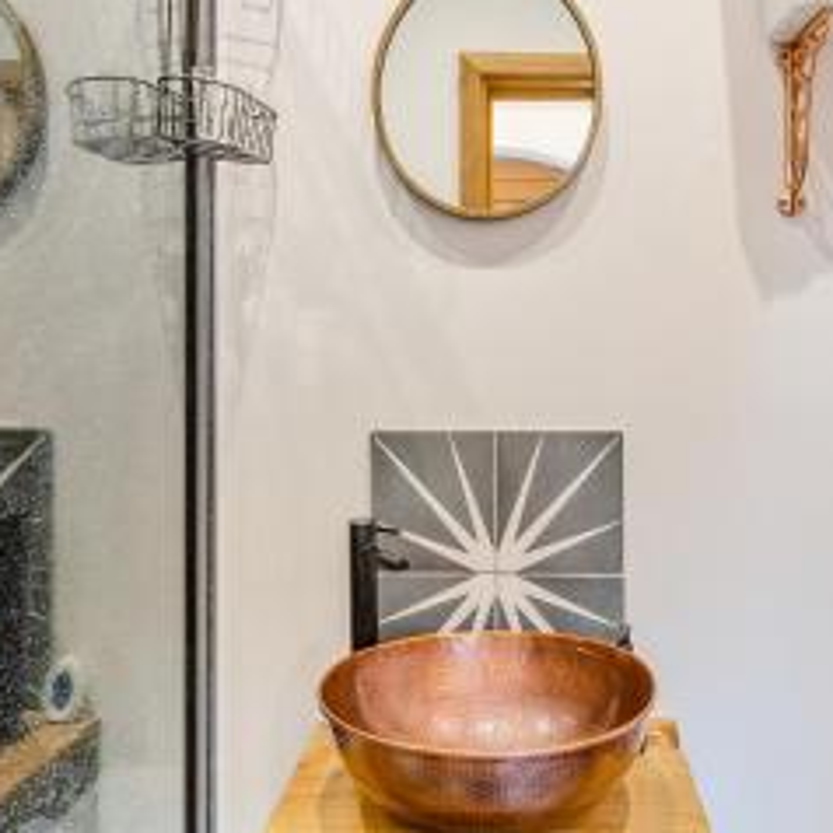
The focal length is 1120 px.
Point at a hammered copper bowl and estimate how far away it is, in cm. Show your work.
Position in the image: (488, 726)
Edge pixels: (334, 729), (645, 722)
Size in the image = √((645 - 334)² + (729 - 722)²) = 311 px
True size ≈ 32.3 cm
Depth = focal length × true size / size in the image = 1120 × 32.3 / 311 = 116.3 cm
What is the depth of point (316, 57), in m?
1.409
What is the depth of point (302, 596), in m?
1.419
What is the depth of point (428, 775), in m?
0.961
